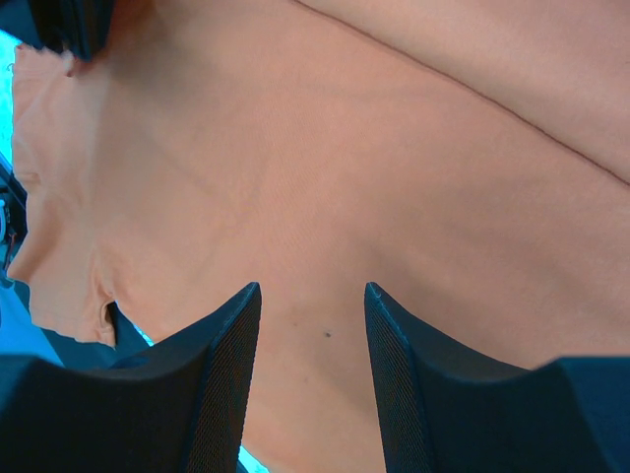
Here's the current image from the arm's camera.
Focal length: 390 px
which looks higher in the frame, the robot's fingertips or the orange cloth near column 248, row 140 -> the orange cloth near column 248, row 140
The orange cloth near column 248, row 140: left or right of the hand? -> left
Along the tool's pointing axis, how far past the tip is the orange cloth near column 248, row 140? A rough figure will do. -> 13 centimeters
